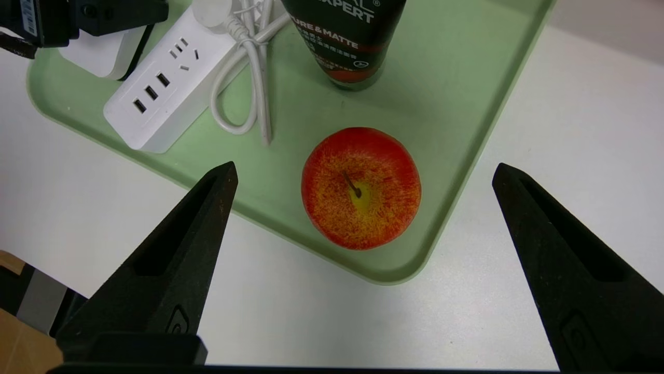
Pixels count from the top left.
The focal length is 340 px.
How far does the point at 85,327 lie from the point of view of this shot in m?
~0.061 meters
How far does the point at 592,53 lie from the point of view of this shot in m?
~0.238 meters
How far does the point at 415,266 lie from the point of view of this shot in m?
~0.258 meters
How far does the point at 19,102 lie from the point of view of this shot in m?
~0.315 meters
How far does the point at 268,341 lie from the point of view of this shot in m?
~0.285 meters
